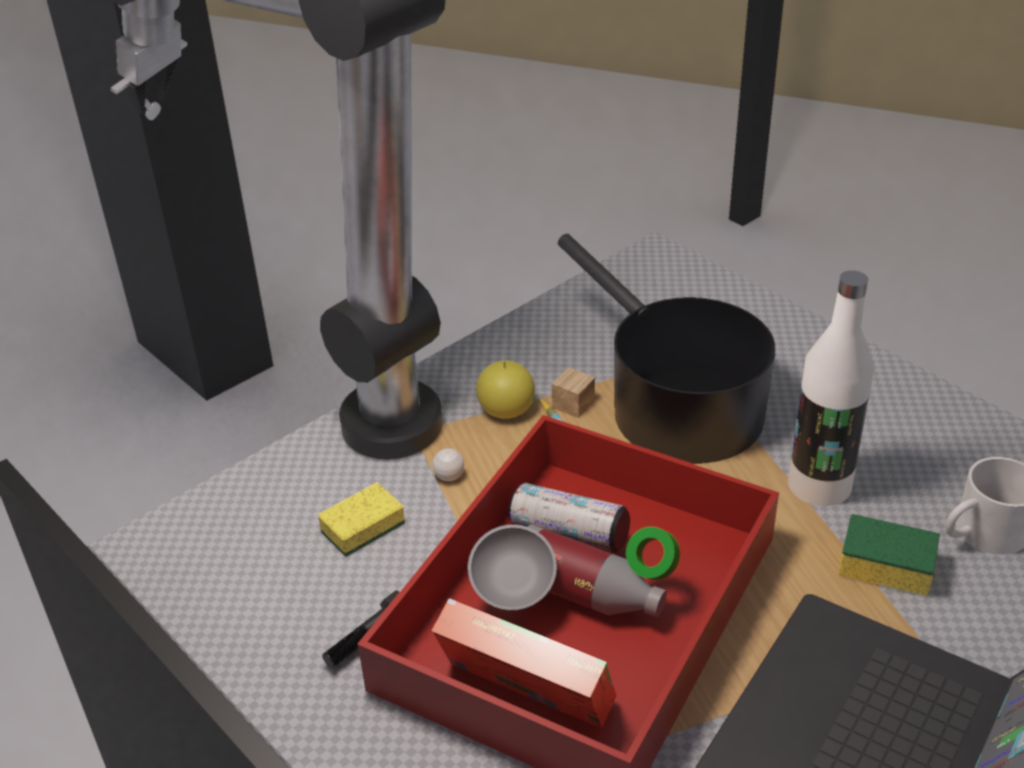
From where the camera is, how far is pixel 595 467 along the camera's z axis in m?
1.548

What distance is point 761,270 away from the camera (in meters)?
3.504

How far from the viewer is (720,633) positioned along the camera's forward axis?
1365 mm

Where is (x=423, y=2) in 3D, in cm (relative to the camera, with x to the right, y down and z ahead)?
(-8.6, -37.3, 124.6)

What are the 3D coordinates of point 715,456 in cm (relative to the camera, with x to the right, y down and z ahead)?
(25.2, 9.0, 158.0)

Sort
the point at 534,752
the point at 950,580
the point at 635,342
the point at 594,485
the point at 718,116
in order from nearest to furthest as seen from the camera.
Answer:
the point at 534,752
the point at 950,580
the point at 594,485
the point at 635,342
the point at 718,116

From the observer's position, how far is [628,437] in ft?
5.309

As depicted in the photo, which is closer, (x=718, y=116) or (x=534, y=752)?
(x=534, y=752)

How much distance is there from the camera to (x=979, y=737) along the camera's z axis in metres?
1.248

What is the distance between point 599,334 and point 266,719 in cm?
74.6

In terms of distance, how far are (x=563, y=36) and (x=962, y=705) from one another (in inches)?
140.91

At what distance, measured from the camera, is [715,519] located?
149.8cm

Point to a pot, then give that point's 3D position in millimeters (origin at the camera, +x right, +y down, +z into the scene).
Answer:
(688, 362), at (239, -29, 1725)

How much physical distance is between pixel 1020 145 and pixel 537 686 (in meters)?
3.328

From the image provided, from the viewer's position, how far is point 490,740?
4.139ft

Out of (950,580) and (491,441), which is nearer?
(950,580)

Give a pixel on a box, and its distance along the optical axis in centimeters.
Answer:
[526,662], 124.1 centimeters

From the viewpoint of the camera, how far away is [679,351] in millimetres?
1714

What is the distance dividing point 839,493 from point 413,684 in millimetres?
568
